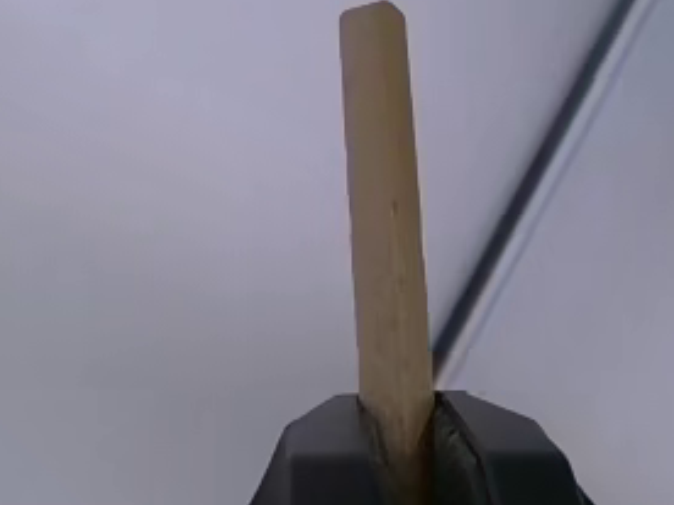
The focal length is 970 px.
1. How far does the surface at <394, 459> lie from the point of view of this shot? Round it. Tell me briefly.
Somewhere near 0.09 m.
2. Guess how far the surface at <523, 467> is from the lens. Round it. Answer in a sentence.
The depth is 0.08 m.
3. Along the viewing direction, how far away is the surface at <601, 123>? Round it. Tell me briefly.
Depth: 0.98 m.
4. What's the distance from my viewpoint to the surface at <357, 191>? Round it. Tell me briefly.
Close to 0.11 m.
